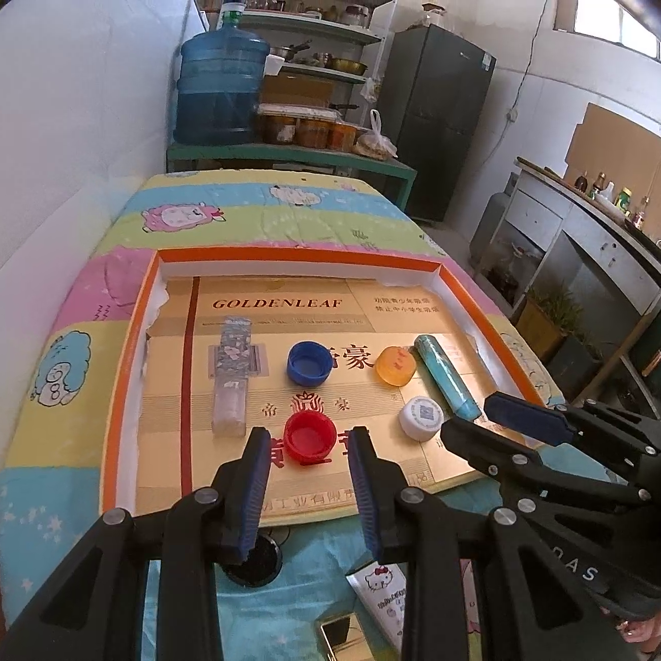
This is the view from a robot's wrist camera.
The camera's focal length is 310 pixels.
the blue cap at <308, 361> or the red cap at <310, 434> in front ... red cap
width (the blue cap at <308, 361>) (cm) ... 3.0
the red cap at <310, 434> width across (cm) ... 3.0
